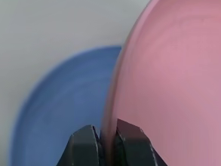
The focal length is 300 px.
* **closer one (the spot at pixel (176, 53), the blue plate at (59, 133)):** spot at pixel (176, 53)
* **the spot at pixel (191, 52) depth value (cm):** 15.4
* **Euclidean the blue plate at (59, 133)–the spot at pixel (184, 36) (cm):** 9.6
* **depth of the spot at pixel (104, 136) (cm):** 8.5
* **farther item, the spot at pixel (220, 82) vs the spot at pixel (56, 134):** spot at pixel (56, 134)
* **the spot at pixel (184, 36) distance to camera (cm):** 15.1
